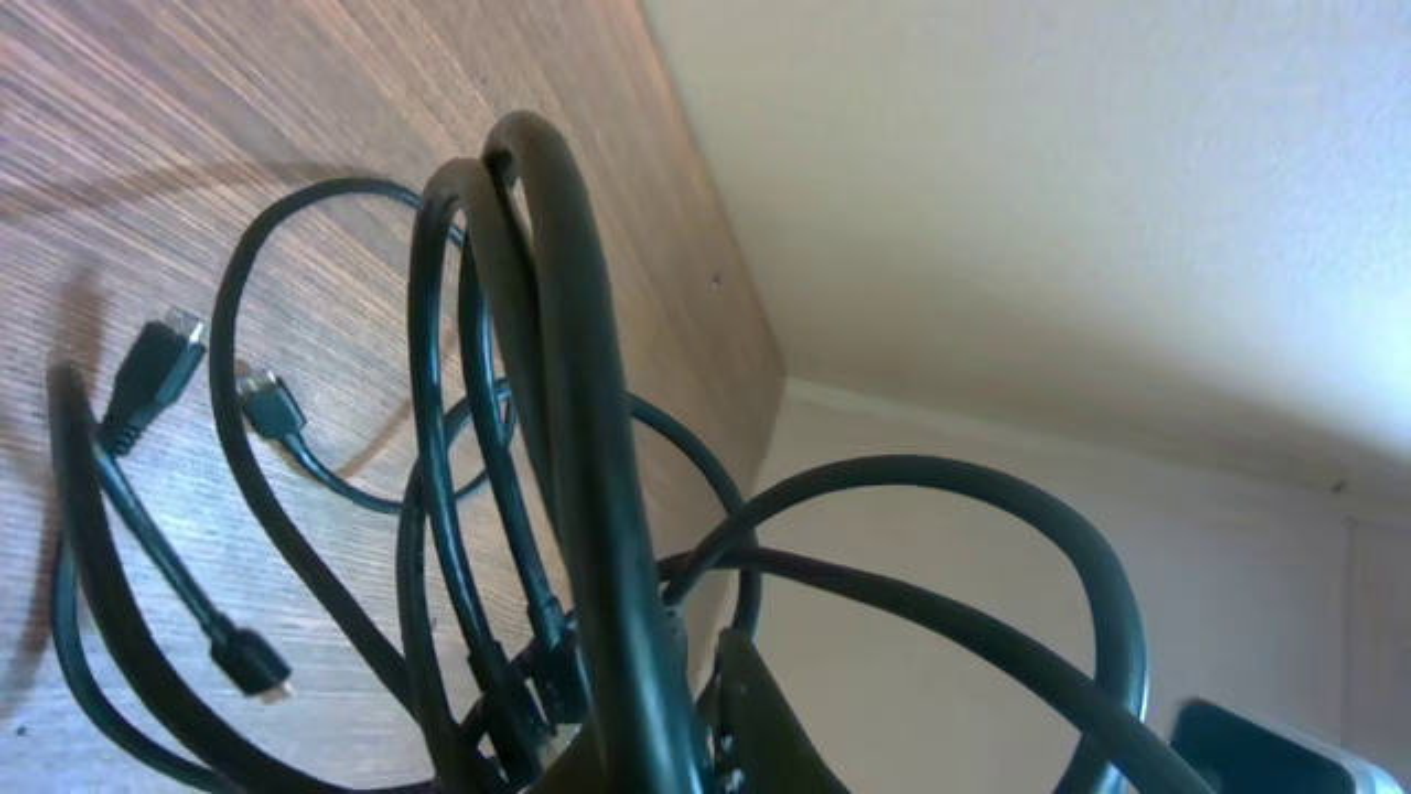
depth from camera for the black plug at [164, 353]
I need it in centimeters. I'd say 19.8 centimeters.
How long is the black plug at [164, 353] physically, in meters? That's around 0.046 meters.
